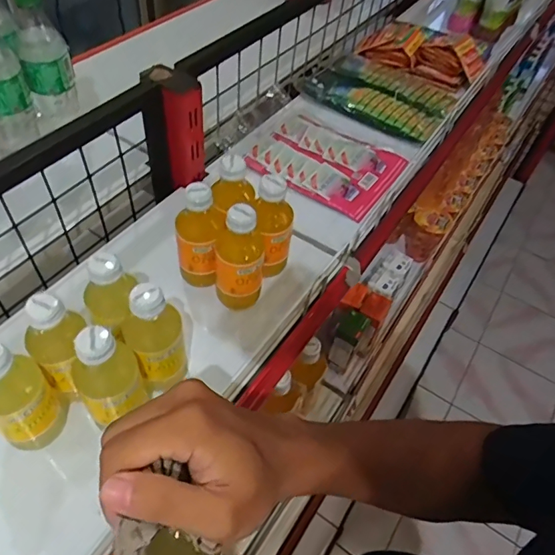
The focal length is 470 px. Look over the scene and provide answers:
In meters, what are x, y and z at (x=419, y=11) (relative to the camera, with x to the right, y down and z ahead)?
(0.327, -0.617, 1.102)

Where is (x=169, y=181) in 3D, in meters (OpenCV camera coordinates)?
(-0.147, -0.132, 0.637)

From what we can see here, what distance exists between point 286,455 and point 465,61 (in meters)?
0.771

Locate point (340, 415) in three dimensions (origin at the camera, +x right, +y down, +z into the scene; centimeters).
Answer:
(10.3, 22.9, 79.6)

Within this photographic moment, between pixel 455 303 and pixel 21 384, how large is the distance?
166.5cm

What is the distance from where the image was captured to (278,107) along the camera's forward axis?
747 mm

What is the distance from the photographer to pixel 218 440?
0.249 meters

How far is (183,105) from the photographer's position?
1.820ft

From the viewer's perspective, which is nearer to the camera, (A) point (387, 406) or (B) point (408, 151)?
(B) point (408, 151)

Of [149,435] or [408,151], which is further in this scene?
[408,151]

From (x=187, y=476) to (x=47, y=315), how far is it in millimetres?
183

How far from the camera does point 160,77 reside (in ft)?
1.790

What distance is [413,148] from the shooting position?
2.328 ft

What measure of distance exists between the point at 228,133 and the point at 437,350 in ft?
4.282

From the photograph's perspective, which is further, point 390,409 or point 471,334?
point 471,334

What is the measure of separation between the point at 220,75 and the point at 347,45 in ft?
1.212

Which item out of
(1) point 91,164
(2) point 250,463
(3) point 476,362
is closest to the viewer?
(2) point 250,463

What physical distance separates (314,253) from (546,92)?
166.1cm

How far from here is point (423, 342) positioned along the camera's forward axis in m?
1.649

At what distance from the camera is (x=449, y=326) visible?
177.4 cm

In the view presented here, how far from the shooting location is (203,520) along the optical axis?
23.4 centimetres

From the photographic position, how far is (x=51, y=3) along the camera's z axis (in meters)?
1.580

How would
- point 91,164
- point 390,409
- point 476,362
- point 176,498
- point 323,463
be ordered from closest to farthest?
1. point 176,498
2. point 323,463
3. point 91,164
4. point 390,409
5. point 476,362
